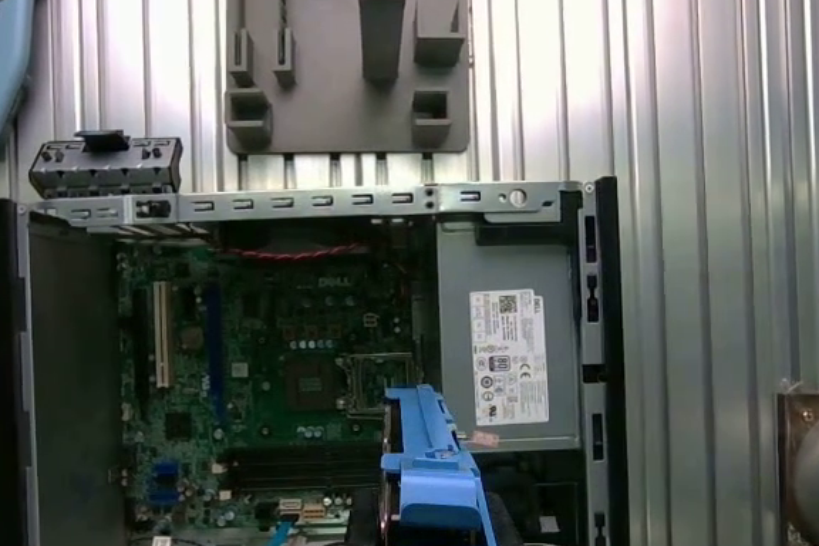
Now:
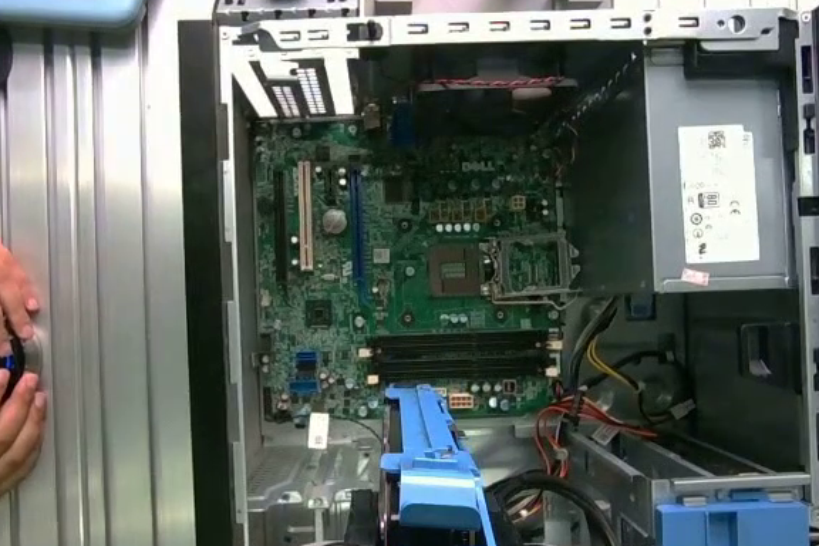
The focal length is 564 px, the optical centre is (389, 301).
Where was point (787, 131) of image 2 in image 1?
[574, 297]
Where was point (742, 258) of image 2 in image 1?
[532, 420]
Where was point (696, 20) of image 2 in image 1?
[477, 194]
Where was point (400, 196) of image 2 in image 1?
[257, 312]
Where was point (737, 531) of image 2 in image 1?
out of view
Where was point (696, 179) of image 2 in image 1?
[486, 343]
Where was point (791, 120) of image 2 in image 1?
[576, 287]
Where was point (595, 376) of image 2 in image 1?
hidden
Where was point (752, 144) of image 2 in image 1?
[543, 308]
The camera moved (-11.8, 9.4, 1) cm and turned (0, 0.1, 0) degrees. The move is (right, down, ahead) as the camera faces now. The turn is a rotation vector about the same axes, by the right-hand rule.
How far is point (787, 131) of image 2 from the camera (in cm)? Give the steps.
Match in image 1: (574, 297)
Lens distortion: small
Without the rotation = (574, 297) rotated by (0, -0.1, 0) degrees = (573, 297)
Disparity in x = 573 − 787 = -214 px
Pixels from centre = 573 − 389 = 184 px
Depth = (focal length × move right − pixels from centre × move ahead) / disparity = (564 × (-11.8) − 184 × 1) / (-214) = (-6655.2 − 184) / (-214) = -6839.2 / (-214) = 32.0 cm
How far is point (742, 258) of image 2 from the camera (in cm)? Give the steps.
Match in image 1: (532, 420)
Lens distortion: small
Without the rotation = (532, 420) rotated by (0, -0.1, 0) degrees = (531, 420)
Disparity in x = 531 − 742 = -211 px
Pixels from centre = 531 − 389 = 142 px
Depth = (focal length × move right − pixels from centre × move ahead) / disparity = (564 × (-11.8) − 142 × 1) / (-211) = (-6655.2 − 142) / (-211) = -6797.2 / (-211) = 32.2 cm
